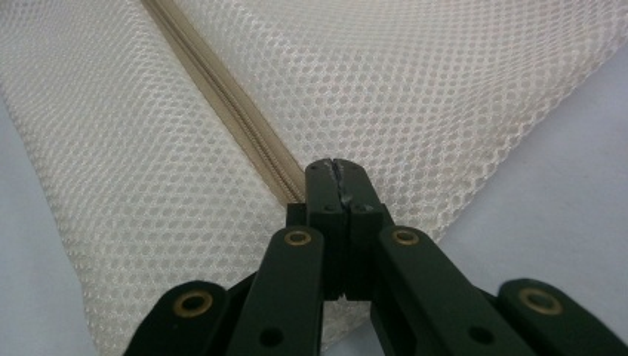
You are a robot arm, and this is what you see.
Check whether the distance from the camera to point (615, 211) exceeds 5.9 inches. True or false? False
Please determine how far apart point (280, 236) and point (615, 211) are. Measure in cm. About 10.8 centimeters
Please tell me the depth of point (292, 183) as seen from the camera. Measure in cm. About 9.9 centimeters
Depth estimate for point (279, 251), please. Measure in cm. About 6.5 centimeters
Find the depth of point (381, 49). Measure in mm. About 125 millimeters
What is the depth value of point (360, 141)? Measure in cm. About 10.4 centimeters
